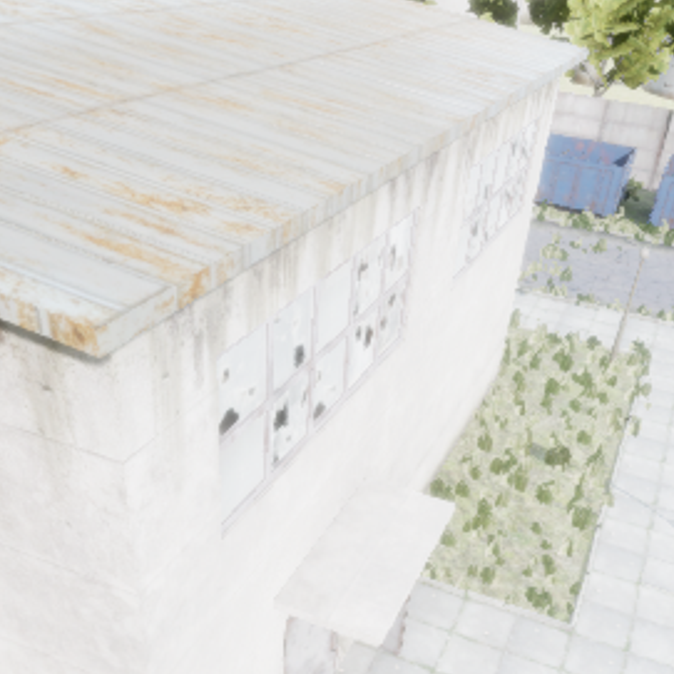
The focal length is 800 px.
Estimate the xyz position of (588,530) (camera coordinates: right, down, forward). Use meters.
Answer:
(5.31, 4.12, 16.12)

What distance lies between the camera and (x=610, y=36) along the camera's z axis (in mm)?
46023

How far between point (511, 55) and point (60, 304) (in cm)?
1361

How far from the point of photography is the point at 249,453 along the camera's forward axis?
18.1 metres

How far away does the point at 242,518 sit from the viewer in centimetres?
835

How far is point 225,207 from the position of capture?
22.8ft

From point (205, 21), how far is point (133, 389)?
9300mm

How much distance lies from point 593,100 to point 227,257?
40.5 m

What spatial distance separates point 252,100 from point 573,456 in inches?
495

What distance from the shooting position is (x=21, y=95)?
8.61 m

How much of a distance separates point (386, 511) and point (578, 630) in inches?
197

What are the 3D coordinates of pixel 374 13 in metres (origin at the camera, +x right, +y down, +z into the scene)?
(0.81, -6.25, 17.96)

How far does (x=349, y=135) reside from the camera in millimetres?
9572

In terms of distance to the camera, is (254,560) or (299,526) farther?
(299,526)

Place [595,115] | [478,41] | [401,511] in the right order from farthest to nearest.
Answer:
1. [595,115]
2. [478,41]
3. [401,511]

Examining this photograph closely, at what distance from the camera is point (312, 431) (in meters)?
9.91

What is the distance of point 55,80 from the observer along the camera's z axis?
9307 millimetres

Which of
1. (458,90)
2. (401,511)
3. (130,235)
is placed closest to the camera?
(130,235)

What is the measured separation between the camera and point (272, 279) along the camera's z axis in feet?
25.7

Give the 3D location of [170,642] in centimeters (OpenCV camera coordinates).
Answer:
(-163, 299, 737)

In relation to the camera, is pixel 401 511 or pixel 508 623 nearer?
pixel 401 511

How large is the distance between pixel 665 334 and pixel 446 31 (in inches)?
529

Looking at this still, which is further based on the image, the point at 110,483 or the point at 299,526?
the point at 299,526
